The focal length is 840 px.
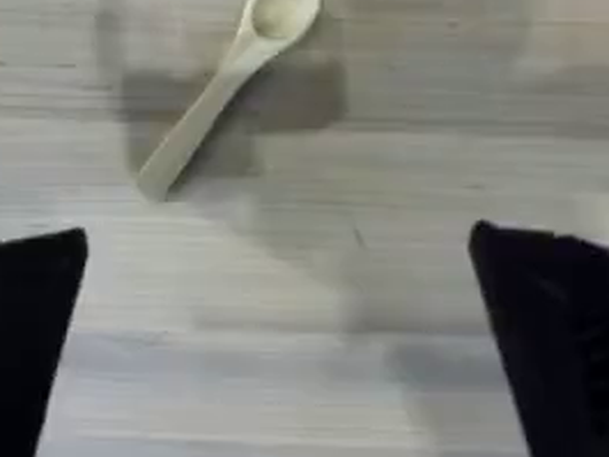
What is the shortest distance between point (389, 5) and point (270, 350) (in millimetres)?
153

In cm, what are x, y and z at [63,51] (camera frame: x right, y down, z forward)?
(-9.3, -6.8, 31.6)

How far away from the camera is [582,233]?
35.0cm

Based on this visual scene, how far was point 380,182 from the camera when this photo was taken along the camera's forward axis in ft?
1.112

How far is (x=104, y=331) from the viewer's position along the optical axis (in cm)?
35.9

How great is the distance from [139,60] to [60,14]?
34mm

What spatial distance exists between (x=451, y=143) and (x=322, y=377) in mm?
116

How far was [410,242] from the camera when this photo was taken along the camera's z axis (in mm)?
349

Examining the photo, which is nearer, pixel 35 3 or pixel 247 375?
pixel 35 3

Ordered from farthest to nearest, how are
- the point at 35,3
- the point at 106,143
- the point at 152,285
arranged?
the point at 152,285 → the point at 106,143 → the point at 35,3

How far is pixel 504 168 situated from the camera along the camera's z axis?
0.339m

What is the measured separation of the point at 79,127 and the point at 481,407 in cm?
21.0

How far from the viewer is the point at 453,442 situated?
0.384 m

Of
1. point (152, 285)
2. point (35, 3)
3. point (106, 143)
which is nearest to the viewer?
point (35, 3)

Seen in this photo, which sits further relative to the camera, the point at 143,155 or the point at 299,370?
the point at 299,370

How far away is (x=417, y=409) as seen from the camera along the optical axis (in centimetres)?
37.7

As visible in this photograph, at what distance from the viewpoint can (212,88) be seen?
321mm

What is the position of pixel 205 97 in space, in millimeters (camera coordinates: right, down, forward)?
(-39, -51, 322)

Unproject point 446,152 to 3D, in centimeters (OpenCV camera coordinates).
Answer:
(5.6, -3.0, 33.5)

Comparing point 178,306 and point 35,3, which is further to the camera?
point 178,306

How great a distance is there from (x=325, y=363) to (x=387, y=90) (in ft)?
0.400

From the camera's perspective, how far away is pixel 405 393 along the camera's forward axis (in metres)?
0.374

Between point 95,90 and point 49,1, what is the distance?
3.8 cm
